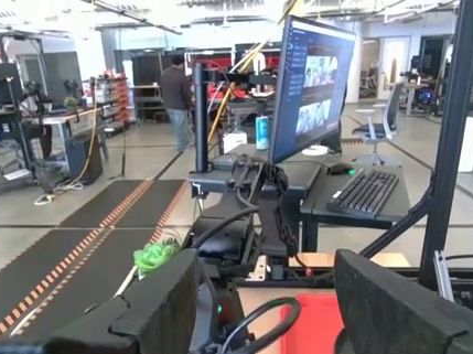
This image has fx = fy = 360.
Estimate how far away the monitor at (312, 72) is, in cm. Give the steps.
Actual span ≈ 43.8 cm
Edge pixels: (300, 150), (321, 23)
Span in the image = sqrt((321 - 300)^2 + (150 - 23)^2) = 129 px
Depth = focal length * actual span / span in the image = 360 * 43.8 / 129 = 122.2 cm
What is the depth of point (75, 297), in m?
2.418
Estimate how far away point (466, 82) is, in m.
0.672
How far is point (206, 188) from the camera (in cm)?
137.5
